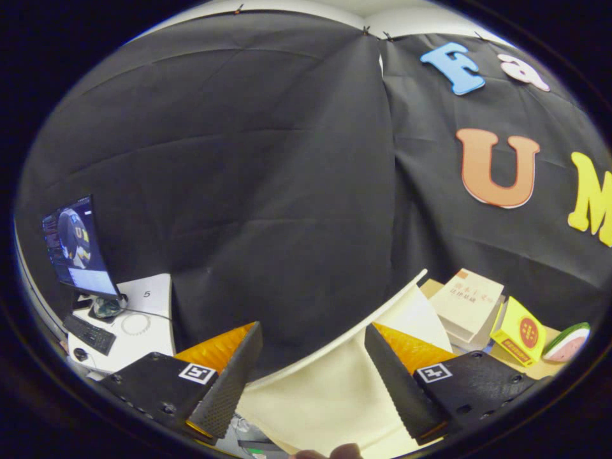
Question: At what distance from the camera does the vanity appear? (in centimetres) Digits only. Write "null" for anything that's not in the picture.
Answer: null

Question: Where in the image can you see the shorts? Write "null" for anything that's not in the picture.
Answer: null

